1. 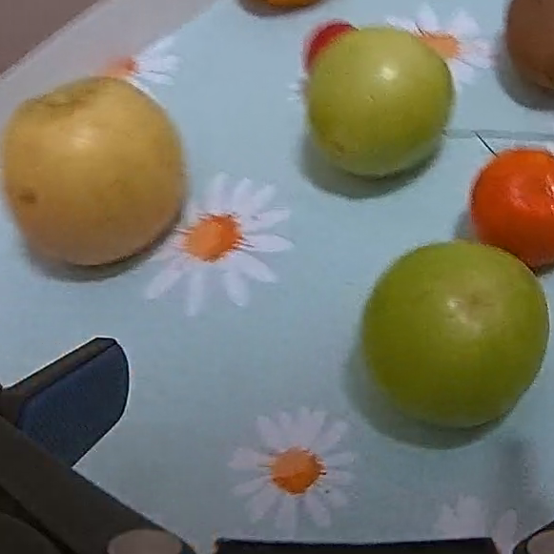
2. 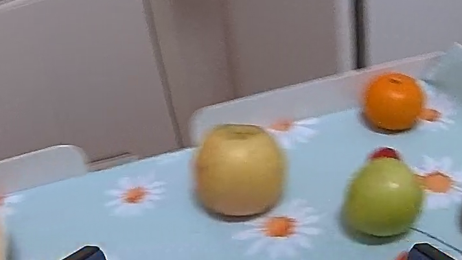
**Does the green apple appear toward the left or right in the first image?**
right

